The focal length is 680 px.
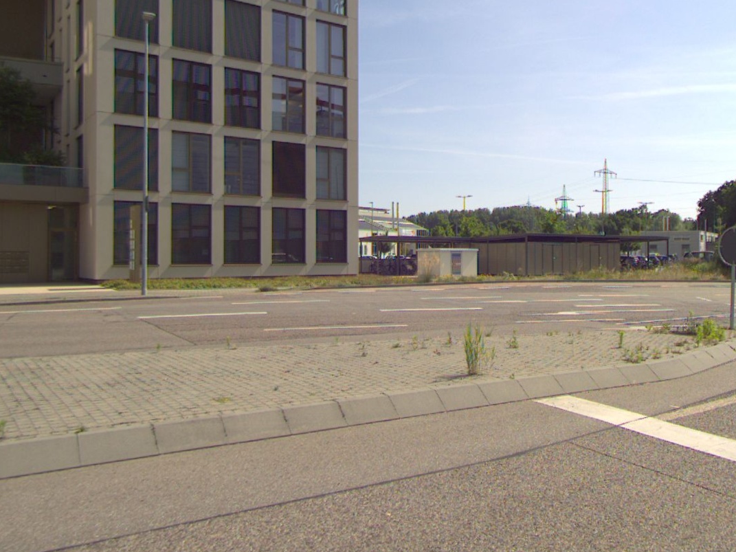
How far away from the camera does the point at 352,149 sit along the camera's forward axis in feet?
132

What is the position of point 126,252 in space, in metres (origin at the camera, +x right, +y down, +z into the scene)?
(-11.63, -1.12, 33.76)

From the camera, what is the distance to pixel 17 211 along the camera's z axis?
114 ft

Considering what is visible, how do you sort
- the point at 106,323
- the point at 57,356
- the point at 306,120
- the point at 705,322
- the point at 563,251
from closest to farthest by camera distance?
the point at 57,356 → the point at 705,322 → the point at 106,323 → the point at 306,120 → the point at 563,251

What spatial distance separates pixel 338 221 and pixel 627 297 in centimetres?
2302

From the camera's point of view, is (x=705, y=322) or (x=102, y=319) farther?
(x=102, y=319)

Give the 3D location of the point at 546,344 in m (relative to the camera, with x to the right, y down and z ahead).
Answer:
(2.19, 0.81, 8.20)

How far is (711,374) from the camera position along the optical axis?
729cm

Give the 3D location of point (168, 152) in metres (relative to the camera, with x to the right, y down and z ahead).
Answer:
(-10.04, -6.05, 34.81)

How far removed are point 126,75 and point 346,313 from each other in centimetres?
2422

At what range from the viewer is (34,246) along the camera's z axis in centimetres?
3520

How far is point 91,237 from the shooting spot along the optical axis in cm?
3272

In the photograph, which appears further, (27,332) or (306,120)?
(306,120)

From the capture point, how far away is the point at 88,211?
3343cm

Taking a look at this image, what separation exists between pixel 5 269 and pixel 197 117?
38.3 ft

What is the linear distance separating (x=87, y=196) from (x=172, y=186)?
3896 millimetres

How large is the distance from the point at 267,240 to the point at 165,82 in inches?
367

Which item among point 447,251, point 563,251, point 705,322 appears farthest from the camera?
point 563,251

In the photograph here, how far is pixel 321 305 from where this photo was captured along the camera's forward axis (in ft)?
54.5

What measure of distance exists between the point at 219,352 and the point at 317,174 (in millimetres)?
32248

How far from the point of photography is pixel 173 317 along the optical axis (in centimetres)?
1425

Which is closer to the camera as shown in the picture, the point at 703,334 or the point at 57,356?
the point at 57,356

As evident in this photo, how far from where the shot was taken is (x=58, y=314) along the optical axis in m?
14.8
